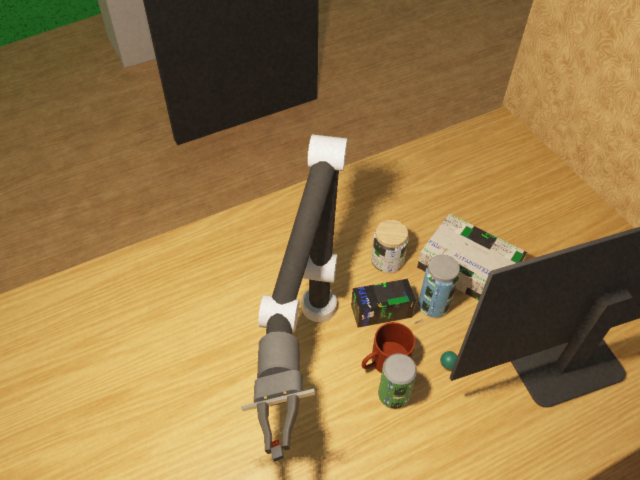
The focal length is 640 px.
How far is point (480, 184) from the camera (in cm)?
171.9
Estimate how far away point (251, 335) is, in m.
1.425
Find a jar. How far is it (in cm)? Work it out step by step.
Pixel: (389, 246)
Edge pixels: (385, 271), (394, 220)
Span in pixels = sqrt((394 - 385)^2 + (271 - 220)^2) = 52 px
Physical span: about 12.4 cm
Depth = focal length * physical span / span in pixels = 640 * 12.4 / 52 = 152.6 cm
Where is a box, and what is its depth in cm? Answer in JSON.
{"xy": [470, 253], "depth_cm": 149.2}
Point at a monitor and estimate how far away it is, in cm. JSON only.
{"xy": [557, 315], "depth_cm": 118.0}
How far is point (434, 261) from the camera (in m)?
1.366
